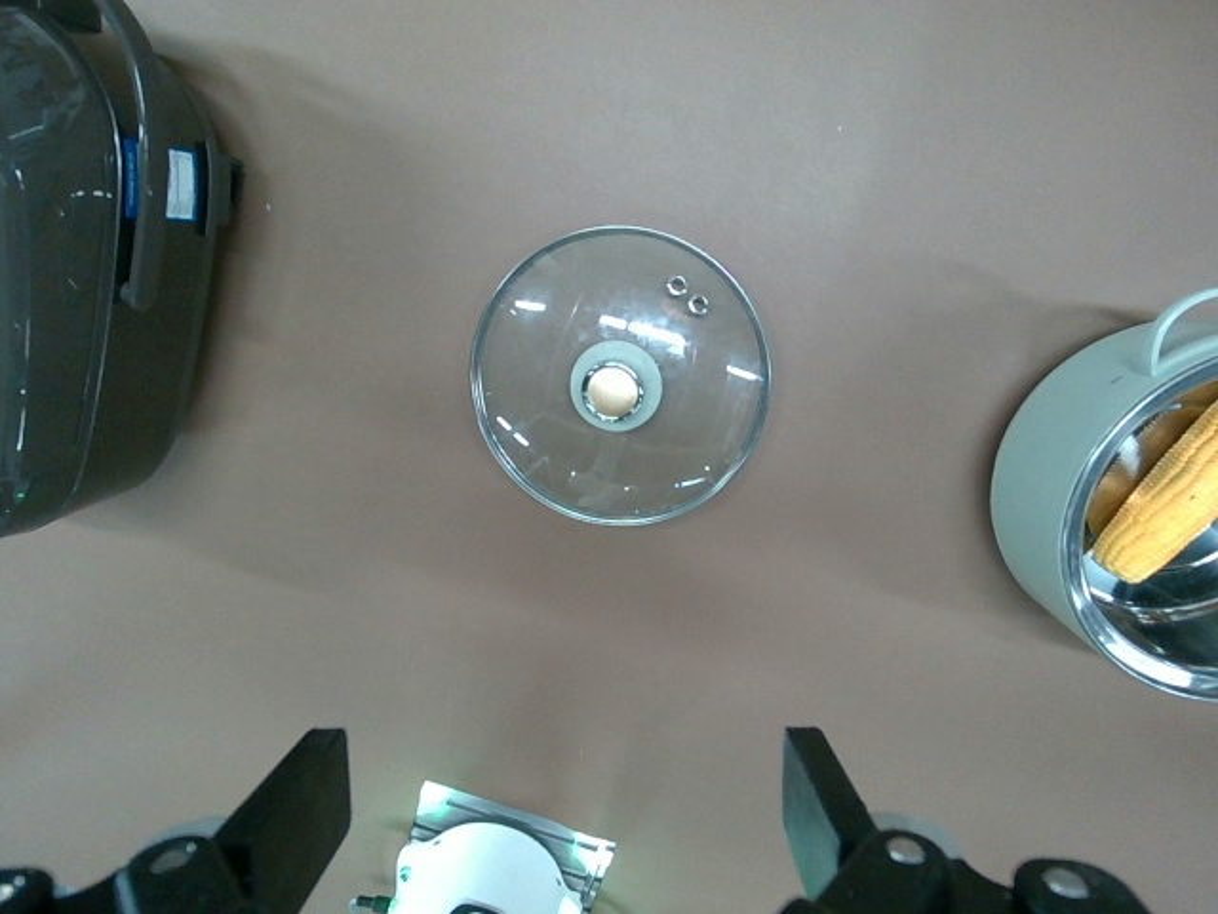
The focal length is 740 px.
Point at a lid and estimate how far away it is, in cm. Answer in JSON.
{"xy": [619, 372], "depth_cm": 54.3}
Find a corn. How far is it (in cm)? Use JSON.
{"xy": [1169, 509], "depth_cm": 50.6}
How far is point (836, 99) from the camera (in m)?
0.527
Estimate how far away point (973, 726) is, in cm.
64.6
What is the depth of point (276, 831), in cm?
11.8
